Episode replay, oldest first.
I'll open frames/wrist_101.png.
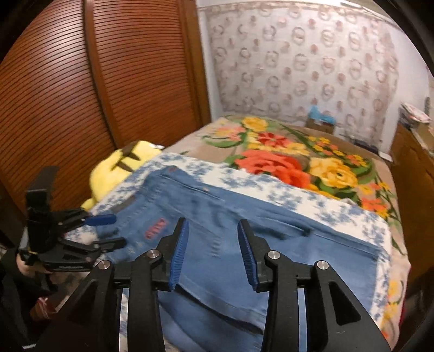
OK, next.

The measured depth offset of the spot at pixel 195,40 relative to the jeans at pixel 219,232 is 1226 mm.
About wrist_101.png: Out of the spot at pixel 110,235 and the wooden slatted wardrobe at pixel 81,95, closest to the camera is the spot at pixel 110,235.
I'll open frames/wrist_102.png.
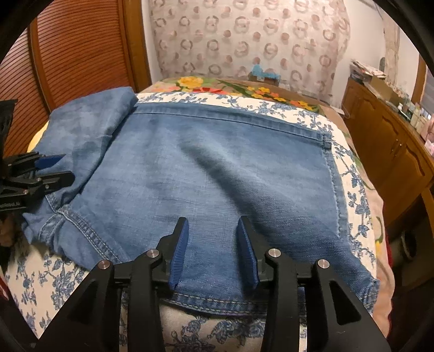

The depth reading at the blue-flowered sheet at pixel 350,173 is 157 mm.
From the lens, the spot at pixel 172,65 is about 1713 mm away.
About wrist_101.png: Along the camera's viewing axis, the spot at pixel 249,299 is 165 mm out.
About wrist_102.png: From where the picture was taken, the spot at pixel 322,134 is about 179 mm away.
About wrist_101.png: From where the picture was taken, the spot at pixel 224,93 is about 1990 mm away.
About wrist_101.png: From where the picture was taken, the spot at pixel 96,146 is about 719 mm away.
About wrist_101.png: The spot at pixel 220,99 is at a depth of 2084 mm.
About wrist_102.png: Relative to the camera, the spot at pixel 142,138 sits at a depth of 194 mm.
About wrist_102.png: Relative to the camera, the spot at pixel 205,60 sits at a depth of 1592 mm.
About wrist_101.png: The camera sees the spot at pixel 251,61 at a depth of 1534 mm.
